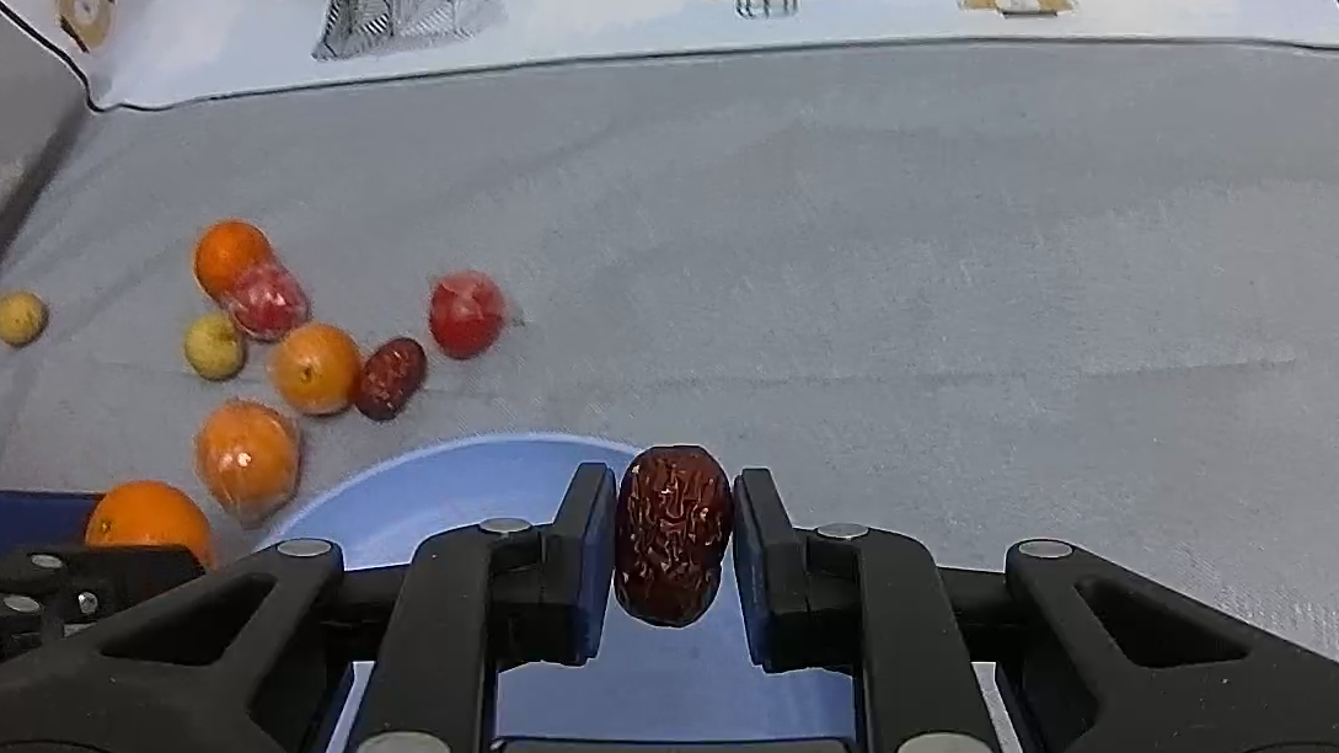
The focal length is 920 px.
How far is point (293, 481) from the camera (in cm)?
30.8
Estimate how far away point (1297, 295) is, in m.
0.304
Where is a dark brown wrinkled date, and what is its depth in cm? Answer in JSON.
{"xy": [673, 506], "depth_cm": 13.1}
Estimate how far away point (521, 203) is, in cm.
40.2
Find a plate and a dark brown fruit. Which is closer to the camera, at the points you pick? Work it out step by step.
Plate: at (659, 684), depth ~ 24.4 cm
Dark brown fruit: at (392, 373), depth ~ 32.9 cm
Depths: 24.4 < 32.9
Answer: plate
